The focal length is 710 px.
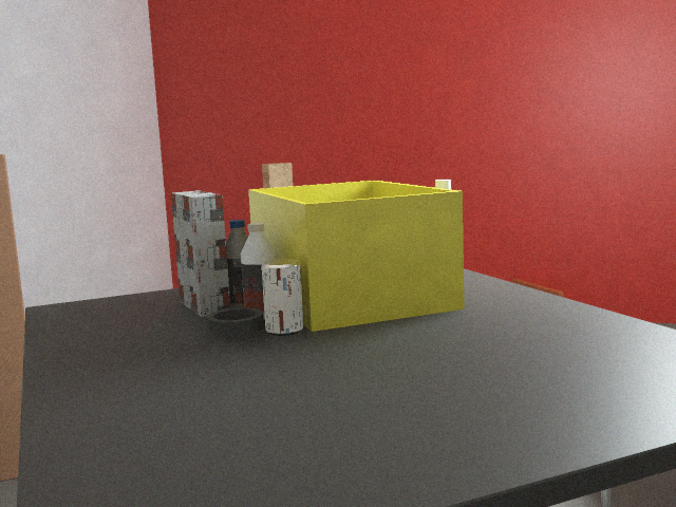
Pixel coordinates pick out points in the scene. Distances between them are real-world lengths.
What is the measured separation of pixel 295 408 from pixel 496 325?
460 mm

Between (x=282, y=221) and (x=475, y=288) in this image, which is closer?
(x=282, y=221)

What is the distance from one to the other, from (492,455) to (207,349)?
1.841 feet

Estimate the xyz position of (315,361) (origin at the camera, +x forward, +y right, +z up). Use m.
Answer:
(1.068, -0.034, -0.162)

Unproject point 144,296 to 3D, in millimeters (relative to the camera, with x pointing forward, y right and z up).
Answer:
(1567, -425, -94)

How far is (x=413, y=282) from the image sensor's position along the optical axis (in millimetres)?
1285

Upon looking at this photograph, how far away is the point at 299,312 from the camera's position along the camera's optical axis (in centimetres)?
121.8

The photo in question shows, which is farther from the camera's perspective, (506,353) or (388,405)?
(506,353)

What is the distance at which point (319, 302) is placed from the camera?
1.23 m

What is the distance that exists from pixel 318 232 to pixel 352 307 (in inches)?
5.84

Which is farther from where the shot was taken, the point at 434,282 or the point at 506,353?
the point at 434,282

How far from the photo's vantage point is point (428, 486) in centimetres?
68.3

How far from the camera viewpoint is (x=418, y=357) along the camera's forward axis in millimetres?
1065

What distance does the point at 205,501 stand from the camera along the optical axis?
67.5cm

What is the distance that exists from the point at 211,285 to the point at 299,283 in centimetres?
22.9

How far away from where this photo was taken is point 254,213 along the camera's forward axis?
153.7 centimetres

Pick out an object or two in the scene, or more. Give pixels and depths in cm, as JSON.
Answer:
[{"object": "can", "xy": [282, 297], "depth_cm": 119.7}, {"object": "box", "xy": [201, 251], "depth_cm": 134.4}, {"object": "bottle", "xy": [252, 265], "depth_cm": 130.2}]

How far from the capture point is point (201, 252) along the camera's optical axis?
52.93 inches
